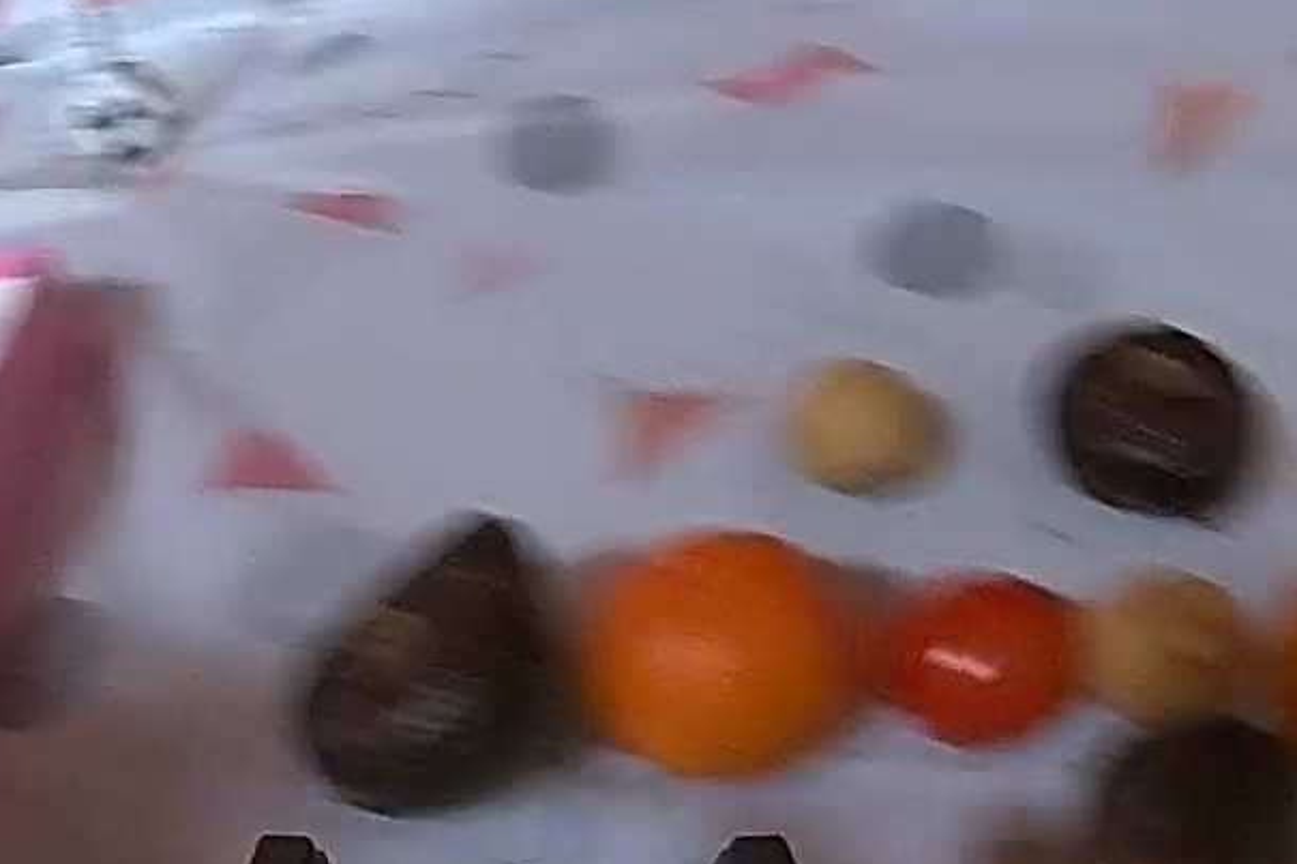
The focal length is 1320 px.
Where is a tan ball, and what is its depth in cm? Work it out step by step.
Location: (862, 429)
Opposite edges: (795, 406), (939, 454)
Size in pixels = √((939 − 795)² + (454 − 406)²) = 152 px
Real size ≈ 2.9 cm
Distance = focal length × real size / size in pixels = 1320 × 2.9 / 152 = 25.2 cm
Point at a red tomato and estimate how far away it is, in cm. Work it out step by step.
Location: (970, 652)
Opposite edges: (975, 577), (975, 745)
Size in pixels = 745 − 577 = 168 px
Real size ≈ 2.6 cm
Distance = focal length × real size / size in pixels = 1320 × 2.6 / 168 = 20.4 cm
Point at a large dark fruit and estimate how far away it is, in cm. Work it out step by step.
Location: (421, 710)
Opposite edges: (328, 784), (543, 603)
Size in pixels = √((543 − 328)² + (784 − 603)²) = 281 px
Real size ≈ 4.3 cm
Distance = focal length × real size / size in pixels = 1320 × 4.3 / 281 = 20.2 cm
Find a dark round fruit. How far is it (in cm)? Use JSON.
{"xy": [1160, 429], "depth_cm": 21.6}
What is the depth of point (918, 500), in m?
0.24
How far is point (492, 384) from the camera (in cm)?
27.9
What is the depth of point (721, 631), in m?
0.19
